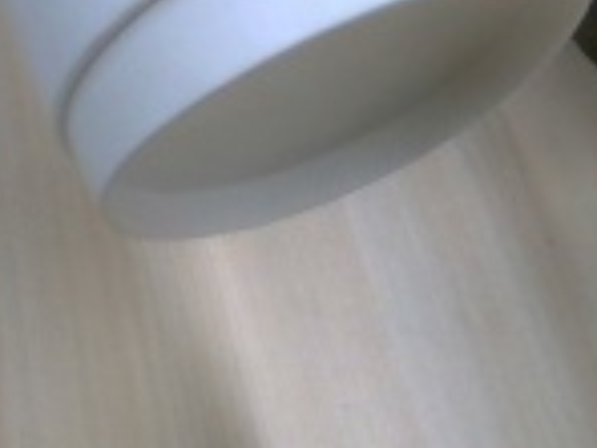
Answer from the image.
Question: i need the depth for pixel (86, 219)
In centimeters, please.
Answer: about 19.1cm

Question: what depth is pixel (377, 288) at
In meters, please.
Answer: about 0.192m

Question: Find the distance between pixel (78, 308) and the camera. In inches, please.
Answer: about 7.0in

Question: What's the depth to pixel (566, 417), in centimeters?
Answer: about 18.2cm

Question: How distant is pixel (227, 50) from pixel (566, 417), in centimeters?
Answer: about 13.0cm

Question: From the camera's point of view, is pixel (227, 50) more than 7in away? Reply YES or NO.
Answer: NO

